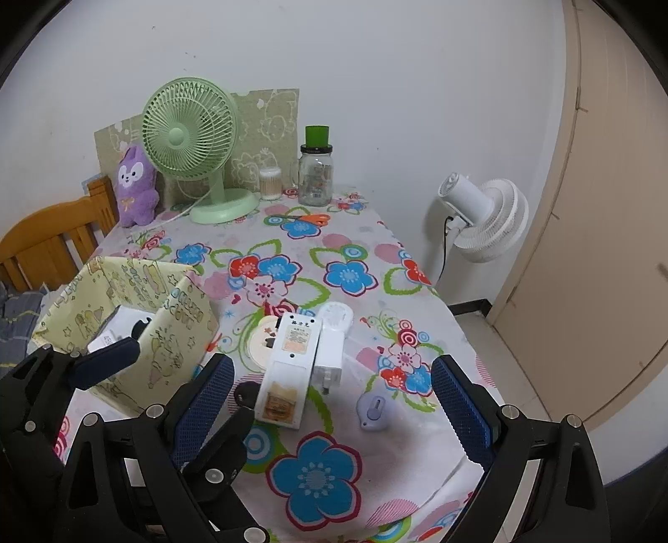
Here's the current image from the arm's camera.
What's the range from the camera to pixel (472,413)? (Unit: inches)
2.6 inches
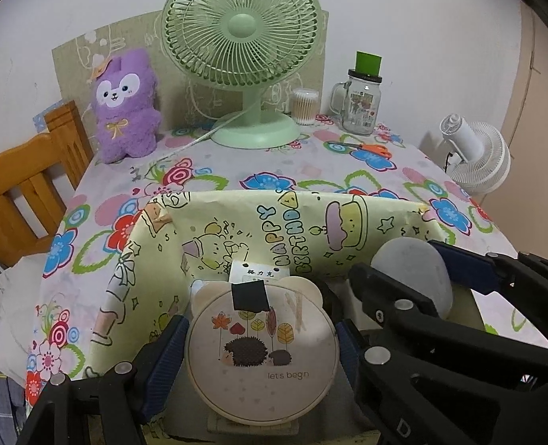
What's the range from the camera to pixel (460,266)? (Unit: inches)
4.1 inches
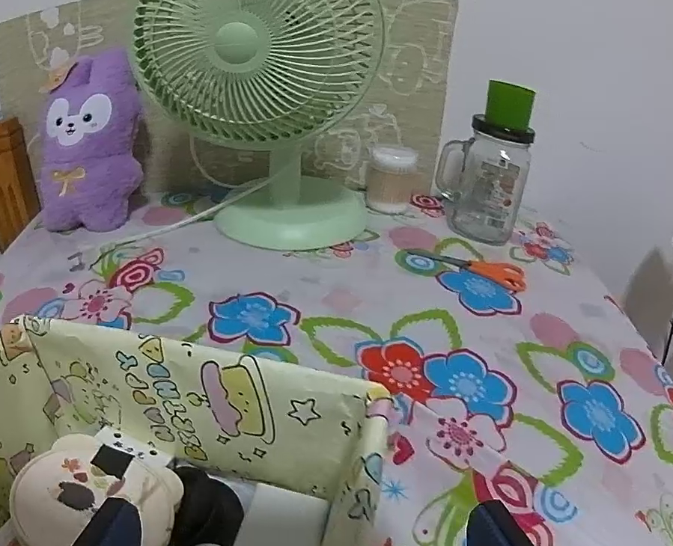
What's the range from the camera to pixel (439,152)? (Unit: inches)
23.8 inches
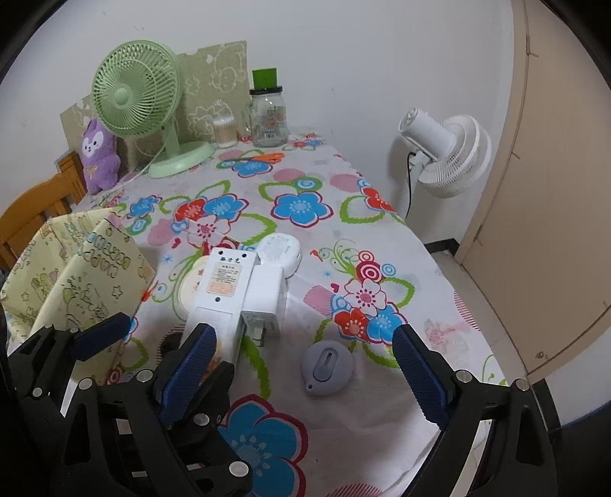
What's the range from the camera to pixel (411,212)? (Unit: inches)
37.7 inches
